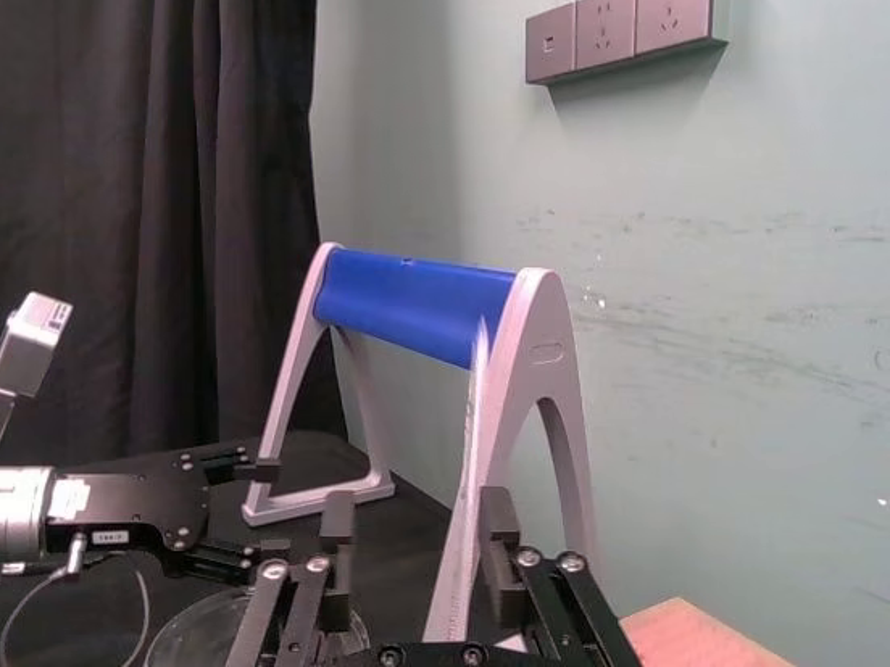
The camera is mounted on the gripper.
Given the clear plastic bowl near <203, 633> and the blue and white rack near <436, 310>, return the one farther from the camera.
The blue and white rack.
